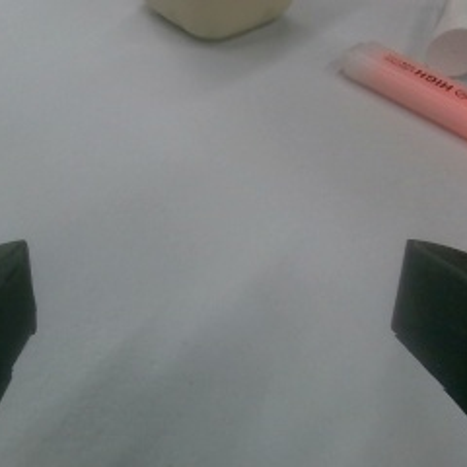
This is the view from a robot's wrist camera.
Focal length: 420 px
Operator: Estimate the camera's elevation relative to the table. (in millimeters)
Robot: The camera is at 131 millimetres.
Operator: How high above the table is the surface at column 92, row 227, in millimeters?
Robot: Its height is 0 millimetres.
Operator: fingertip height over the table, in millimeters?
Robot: I'd estimate 37 millimetres.
